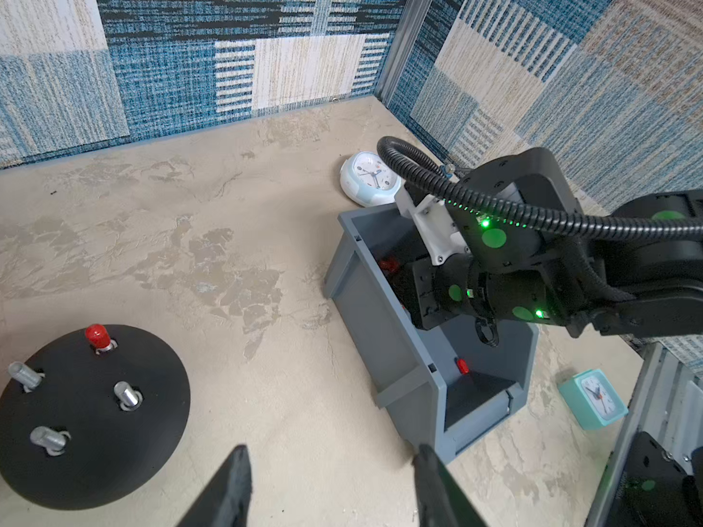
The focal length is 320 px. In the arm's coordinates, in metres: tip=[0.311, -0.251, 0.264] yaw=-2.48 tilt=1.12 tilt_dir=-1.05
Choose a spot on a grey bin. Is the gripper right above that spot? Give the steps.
Grey bin: pixel (422, 390)
Spot straight below the gripper: (261, 508)
Error right in the picture ≈ 0.127 m
Error up in the picture ≈ 0.081 m
Picture right, in the arm's axes = (cos(yaw), sin(yaw)) = (cos(-2.48), sin(-2.48)) = (-0.789, -0.614)
Picture up, in the arm's axes = (-sin(yaw), cos(yaw)) = (0.614, -0.789)
Move = error right × picture right + error up × picture up = 0.127 × (-0.789, -0.614) + 0.081 × (0.614, -0.789) = (-0.050, -0.142) m
Target = tip + move = (0.311, -0.251) + (-0.050, -0.142) = (0.261, -0.393) m
Distance to move = √((-0.050)² + (-0.142)²) = 0.151 m
Lined up (within 0.02 m)? 0.151 ≥ 0.02, so no
